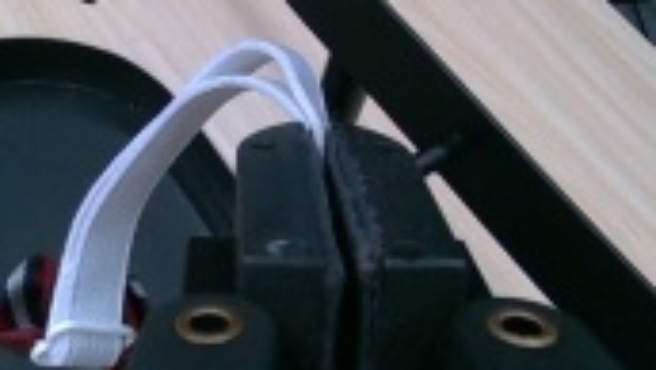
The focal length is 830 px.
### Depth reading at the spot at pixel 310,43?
The depth is 15.7 inches.

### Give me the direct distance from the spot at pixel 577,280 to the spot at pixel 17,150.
Approximately 10.0 inches.

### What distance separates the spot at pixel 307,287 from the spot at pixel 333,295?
Somewhere around 0.1 inches.

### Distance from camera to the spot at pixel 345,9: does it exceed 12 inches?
nope

